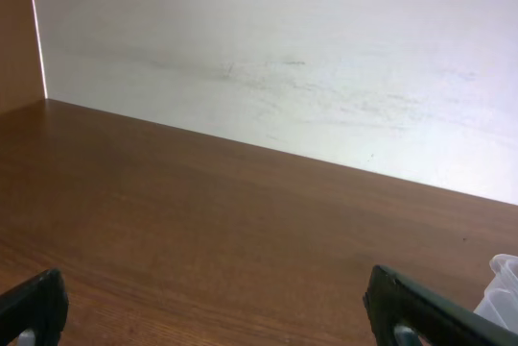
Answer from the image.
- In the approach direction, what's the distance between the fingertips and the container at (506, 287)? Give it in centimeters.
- 10.4 cm
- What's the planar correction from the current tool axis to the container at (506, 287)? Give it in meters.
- Right: 0.220 m / down: 0.111 m
